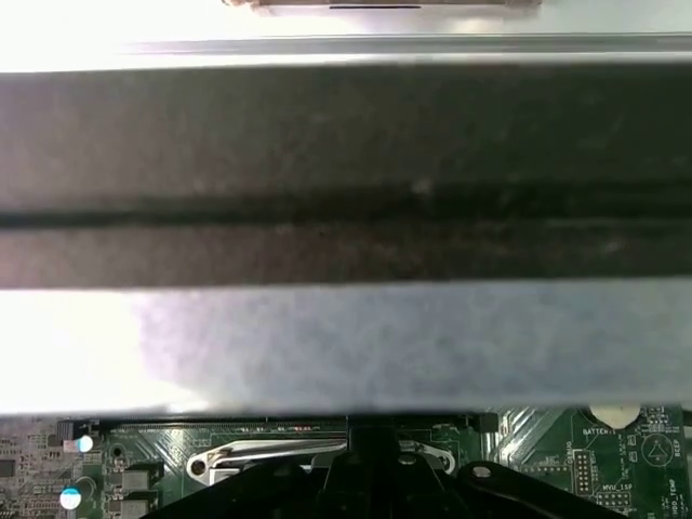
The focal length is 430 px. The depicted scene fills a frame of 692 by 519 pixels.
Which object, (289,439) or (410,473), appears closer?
(410,473)

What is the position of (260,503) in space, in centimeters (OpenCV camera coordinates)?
(-1.7, 4.8, 8.6)

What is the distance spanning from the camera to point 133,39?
200 millimetres

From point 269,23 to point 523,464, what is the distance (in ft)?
0.726

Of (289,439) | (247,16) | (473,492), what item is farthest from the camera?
(247,16)

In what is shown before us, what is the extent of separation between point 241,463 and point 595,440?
0.450ft

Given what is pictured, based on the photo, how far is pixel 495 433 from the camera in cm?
16.6

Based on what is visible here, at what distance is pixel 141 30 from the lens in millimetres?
200

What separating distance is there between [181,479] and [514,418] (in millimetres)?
131

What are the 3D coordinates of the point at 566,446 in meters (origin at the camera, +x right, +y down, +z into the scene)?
(0.087, 0.071, 0.166)

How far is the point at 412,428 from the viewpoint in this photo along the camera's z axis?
0.543ft

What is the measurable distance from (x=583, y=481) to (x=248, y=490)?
0.462 feet

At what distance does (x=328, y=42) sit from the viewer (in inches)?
7.94

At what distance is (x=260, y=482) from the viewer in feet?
0.302

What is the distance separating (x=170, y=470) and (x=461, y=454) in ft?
0.369

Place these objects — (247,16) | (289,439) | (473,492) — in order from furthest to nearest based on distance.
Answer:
(247,16), (289,439), (473,492)

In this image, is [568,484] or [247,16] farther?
[247,16]

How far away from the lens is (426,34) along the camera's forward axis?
204mm

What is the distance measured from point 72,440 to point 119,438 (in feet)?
0.054

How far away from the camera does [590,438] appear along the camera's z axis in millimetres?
166

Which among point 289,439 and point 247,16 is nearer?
point 289,439

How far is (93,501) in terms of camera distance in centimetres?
16.2

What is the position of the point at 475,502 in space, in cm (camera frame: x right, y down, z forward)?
(2.8, 5.1, 9.2)
